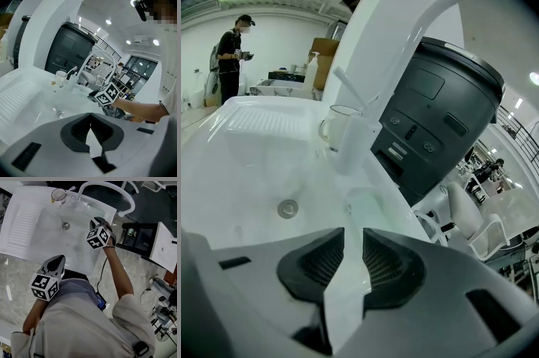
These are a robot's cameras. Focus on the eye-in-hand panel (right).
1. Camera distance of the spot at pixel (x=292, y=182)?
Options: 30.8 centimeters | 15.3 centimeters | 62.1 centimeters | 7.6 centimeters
30.8 centimeters
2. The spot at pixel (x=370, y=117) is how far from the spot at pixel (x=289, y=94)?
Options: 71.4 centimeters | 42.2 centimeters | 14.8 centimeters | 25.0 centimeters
71.4 centimeters
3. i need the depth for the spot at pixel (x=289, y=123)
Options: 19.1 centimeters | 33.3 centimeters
33.3 centimeters
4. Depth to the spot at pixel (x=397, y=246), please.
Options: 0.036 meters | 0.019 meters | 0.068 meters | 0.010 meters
0.068 meters
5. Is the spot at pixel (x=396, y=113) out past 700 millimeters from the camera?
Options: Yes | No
No
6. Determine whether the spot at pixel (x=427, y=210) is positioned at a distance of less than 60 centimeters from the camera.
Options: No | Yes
No
